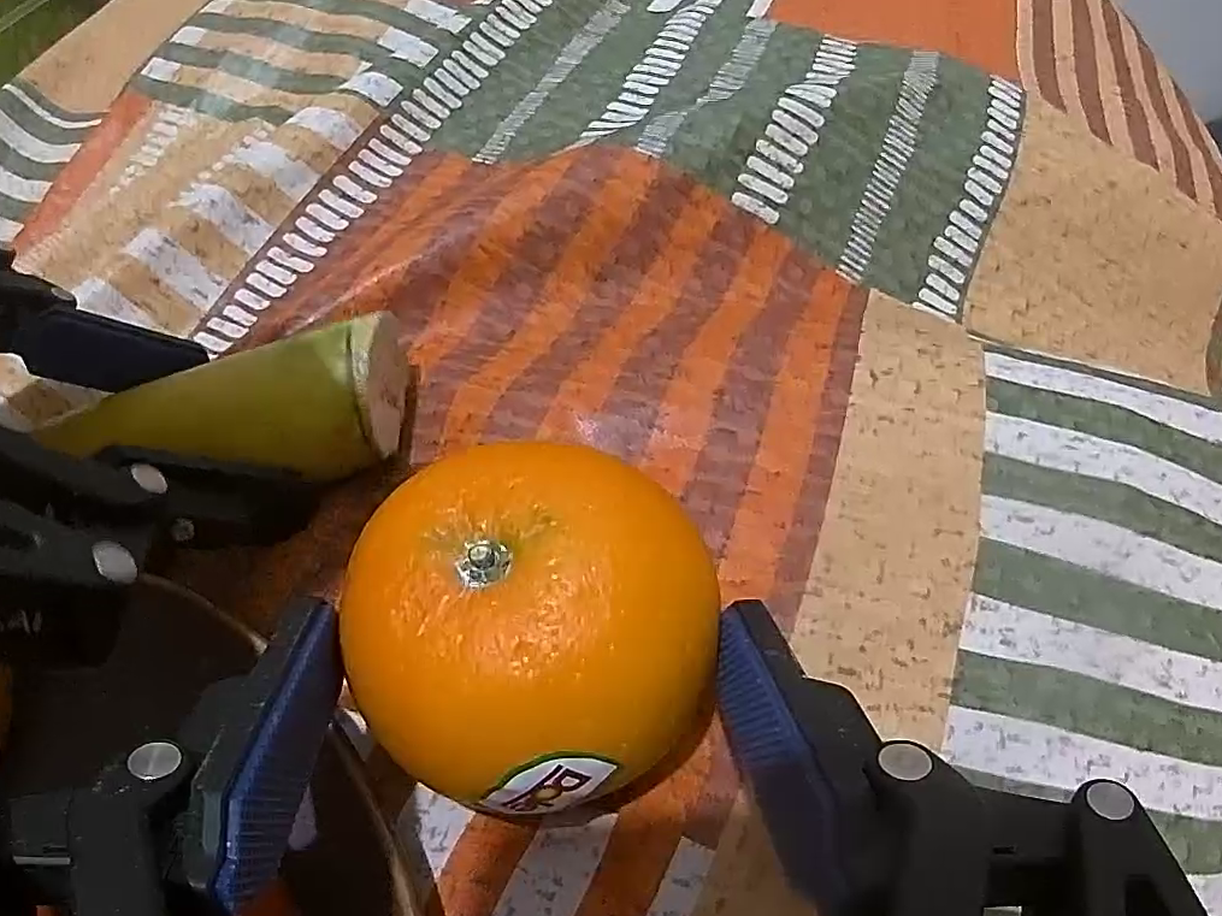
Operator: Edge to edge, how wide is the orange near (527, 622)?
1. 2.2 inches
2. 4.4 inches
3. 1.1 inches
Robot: 1
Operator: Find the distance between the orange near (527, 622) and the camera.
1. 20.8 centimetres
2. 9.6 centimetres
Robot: 2
